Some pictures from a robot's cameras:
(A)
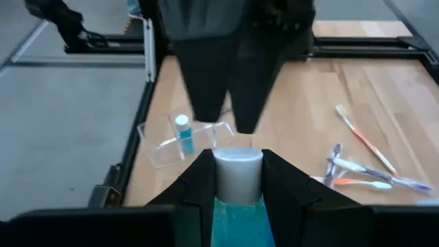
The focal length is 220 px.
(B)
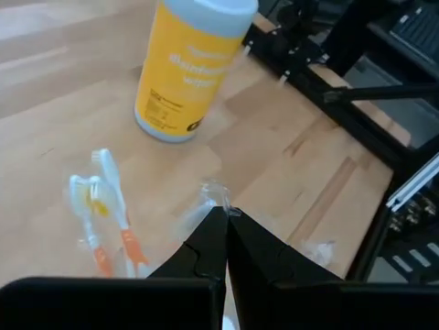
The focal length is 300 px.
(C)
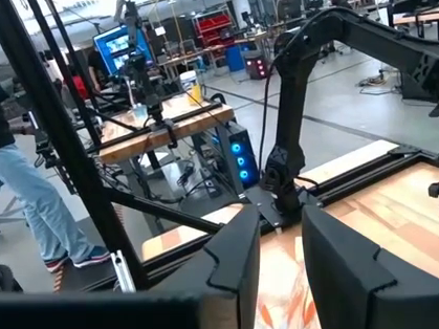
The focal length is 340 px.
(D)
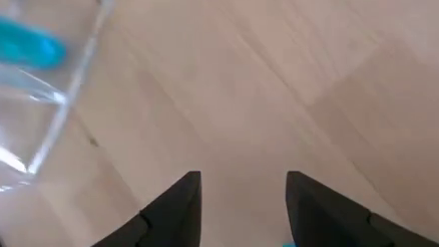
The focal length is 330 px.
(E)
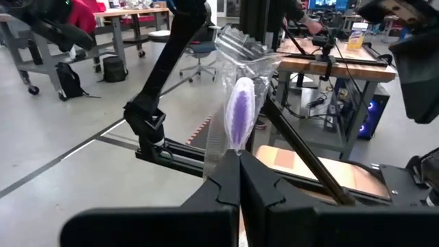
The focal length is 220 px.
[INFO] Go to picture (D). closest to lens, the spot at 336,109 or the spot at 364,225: the spot at 364,225
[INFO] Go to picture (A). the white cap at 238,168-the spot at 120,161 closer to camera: the white cap at 238,168
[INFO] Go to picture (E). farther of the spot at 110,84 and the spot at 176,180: the spot at 110,84
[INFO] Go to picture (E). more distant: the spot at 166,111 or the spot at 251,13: the spot at 166,111
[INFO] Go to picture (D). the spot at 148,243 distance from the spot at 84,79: 0.136 meters
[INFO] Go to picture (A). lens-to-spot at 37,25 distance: 2.244 meters
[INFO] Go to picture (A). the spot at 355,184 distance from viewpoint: 0.412 meters
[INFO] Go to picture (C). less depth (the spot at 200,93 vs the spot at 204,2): the spot at 200,93
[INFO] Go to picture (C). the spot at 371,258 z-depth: 0.068 meters
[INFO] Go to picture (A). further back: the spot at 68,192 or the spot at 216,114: the spot at 68,192
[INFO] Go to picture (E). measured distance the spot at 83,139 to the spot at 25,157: 0.447 meters
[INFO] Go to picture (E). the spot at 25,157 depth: 1.864 meters
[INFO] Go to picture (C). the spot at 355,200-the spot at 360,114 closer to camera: the spot at 355,200
